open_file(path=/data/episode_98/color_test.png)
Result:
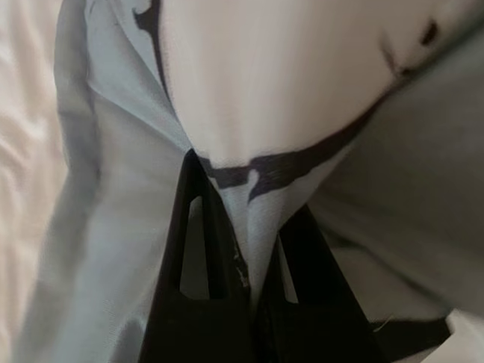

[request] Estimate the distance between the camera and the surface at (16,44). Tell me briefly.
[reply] Looks like 44.3 cm.
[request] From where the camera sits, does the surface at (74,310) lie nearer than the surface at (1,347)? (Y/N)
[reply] Y
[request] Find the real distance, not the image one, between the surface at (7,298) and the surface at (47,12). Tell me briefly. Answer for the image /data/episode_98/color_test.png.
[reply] About 25.8 cm.
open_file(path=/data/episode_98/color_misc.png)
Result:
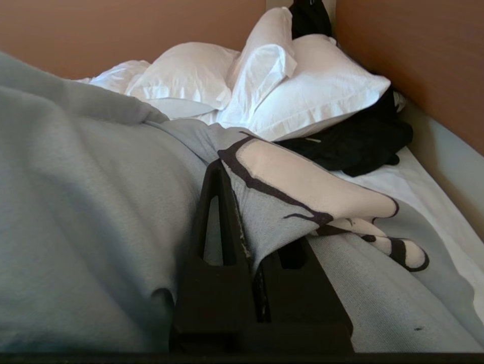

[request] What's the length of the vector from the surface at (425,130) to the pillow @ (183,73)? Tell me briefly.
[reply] Close to 87.0 cm.
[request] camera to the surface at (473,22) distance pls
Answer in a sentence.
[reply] The surface at (473,22) sits about 76.8 cm away.
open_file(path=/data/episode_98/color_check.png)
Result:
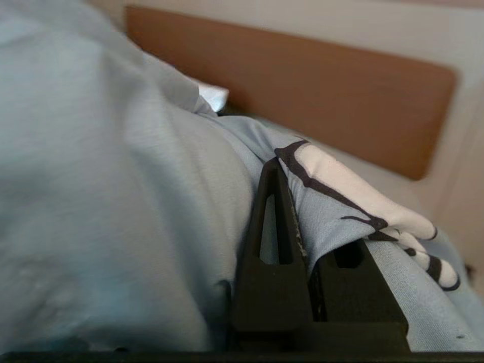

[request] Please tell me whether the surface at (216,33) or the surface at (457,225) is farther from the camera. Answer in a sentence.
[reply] The surface at (216,33) is deeper.
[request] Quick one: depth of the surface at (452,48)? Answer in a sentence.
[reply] Its depth is about 64.1 cm.
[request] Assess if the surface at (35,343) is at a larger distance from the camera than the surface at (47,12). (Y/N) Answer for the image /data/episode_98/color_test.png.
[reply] N
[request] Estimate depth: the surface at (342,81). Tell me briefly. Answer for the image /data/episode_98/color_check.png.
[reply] Estimated at 87.2 cm.
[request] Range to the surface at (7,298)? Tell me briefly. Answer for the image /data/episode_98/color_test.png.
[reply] 39.2 cm or so.
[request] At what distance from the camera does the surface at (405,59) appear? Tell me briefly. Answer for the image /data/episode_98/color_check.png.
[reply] Approximately 72.1 cm.
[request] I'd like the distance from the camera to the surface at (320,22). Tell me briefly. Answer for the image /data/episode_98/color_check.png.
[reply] Approximately 86.2 cm.
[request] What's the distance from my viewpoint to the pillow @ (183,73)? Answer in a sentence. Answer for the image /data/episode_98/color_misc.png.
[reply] The camera is 125.8 cm from the pillow @ (183,73).
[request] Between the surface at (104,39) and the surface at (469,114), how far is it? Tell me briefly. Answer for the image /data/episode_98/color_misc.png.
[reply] Roughly 241.2 cm in a straight line.
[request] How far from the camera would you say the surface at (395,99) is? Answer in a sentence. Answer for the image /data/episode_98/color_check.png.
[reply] It's 76.9 cm away.
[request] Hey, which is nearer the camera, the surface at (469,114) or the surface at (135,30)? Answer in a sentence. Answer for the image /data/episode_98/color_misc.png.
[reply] The surface at (469,114) is closer to the camera.
